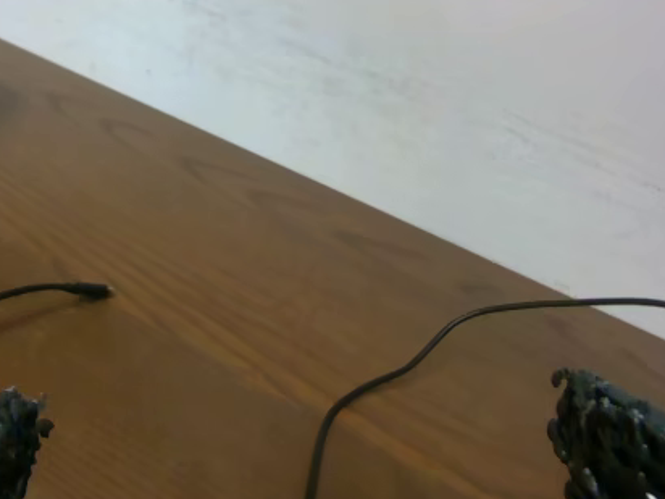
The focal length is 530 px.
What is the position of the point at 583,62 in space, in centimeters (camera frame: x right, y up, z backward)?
(23.1, 17.3, -50.4)

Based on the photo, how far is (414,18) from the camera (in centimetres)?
53.5

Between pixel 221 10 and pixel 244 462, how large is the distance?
0.509 metres

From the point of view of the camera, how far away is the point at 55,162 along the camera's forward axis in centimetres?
47.9

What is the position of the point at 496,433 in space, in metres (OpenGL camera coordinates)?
(0.112, -0.127, -0.375)

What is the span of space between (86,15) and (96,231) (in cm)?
40.5

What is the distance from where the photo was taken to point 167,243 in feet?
1.418

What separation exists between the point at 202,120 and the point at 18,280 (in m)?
0.374

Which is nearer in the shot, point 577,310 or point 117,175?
point 117,175

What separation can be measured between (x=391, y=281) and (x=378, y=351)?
0.349ft

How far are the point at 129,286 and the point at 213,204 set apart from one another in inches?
6.37

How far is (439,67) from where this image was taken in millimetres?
544

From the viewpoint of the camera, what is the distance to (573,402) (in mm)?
96

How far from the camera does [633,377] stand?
50.1 centimetres

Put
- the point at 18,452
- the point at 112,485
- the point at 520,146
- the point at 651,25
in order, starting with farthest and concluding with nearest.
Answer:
the point at 520,146
the point at 651,25
the point at 112,485
the point at 18,452

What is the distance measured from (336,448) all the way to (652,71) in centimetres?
43.1

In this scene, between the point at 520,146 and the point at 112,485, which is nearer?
the point at 112,485

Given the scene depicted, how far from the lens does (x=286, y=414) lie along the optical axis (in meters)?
0.324

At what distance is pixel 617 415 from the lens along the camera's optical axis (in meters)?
0.085

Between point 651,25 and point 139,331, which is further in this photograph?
point 651,25

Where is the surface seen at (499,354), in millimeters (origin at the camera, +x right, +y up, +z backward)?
(140, -89, -460)

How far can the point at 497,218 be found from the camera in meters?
0.585

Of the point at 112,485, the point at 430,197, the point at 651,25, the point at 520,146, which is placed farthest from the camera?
the point at 430,197
